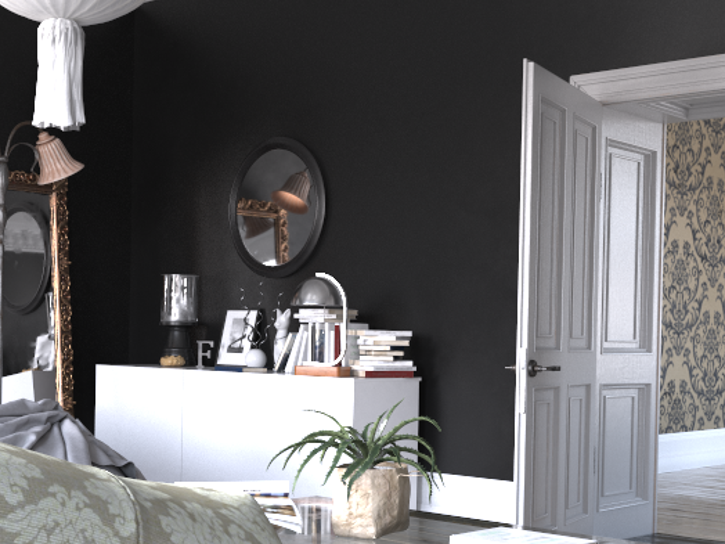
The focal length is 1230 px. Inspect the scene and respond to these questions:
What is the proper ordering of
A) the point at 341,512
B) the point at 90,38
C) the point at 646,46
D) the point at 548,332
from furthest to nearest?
the point at 90,38 → the point at 646,46 → the point at 548,332 → the point at 341,512

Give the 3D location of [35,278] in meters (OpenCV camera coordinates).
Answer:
(-2.24, 0.05, 8.53)

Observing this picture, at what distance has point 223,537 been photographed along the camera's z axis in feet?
4.42

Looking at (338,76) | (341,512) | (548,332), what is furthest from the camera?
(338,76)

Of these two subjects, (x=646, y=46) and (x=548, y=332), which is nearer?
(x=548, y=332)

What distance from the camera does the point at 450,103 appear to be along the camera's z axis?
7.19 m

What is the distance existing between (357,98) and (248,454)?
229 centimetres

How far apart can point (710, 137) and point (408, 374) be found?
523 centimetres

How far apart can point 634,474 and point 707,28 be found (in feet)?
8.07

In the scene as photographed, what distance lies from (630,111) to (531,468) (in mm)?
2197

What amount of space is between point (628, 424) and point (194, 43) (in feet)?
13.6

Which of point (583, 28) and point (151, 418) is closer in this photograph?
point (583, 28)

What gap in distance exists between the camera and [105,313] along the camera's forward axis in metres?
9.05

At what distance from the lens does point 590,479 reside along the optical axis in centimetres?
631

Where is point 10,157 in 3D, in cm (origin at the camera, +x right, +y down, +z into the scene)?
(-239, -77, 852)

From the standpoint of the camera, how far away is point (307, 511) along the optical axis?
385cm

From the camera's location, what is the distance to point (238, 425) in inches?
288

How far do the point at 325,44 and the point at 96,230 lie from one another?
2.31 metres

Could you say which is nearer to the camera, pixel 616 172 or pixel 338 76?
pixel 616 172

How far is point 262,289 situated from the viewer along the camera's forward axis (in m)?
8.21

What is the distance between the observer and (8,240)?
8418 mm

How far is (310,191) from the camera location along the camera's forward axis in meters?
7.90

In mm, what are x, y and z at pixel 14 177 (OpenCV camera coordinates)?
(-2352, -629, 8486)
